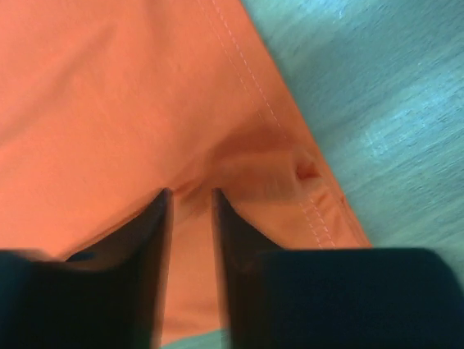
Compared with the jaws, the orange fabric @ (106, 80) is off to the left.
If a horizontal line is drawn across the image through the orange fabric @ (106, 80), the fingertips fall below it.
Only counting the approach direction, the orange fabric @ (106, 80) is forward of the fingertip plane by 0.066 m.
